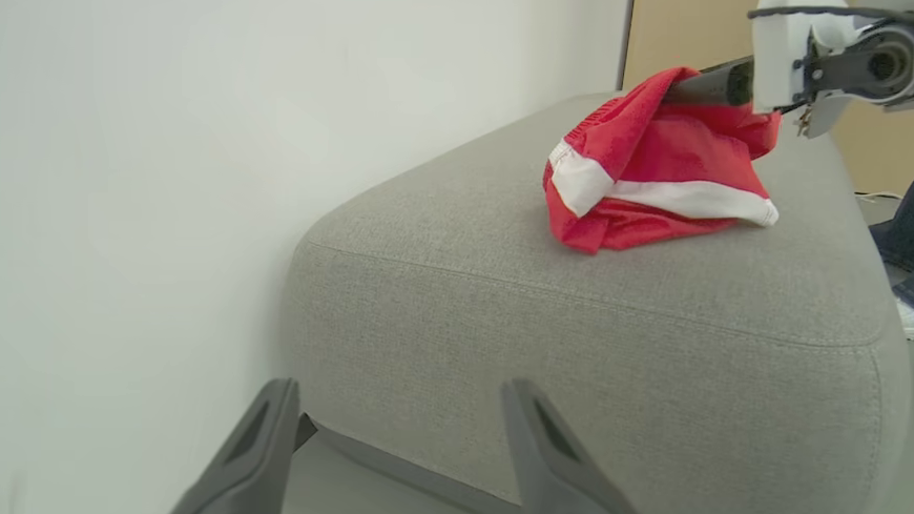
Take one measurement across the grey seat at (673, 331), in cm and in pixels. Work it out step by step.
Real size ≈ 50.2 cm
Edges: (329, 213), (909, 412)
Size in pixels = √((909 − 329)² + (412 − 213)²) = 613 px
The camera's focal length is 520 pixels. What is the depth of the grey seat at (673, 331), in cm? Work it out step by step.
Depth = focal length × real size / size in pixels = 520 × 50.2 / 613 = 42.6 cm
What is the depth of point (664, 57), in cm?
134.4
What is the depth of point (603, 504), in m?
0.075
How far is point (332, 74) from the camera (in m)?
0.581
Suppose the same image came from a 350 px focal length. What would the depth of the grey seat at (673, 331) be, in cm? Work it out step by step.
Depth = focal length × real size / size in pixels = 350 × 50.2 / 613 = 28.7 cm
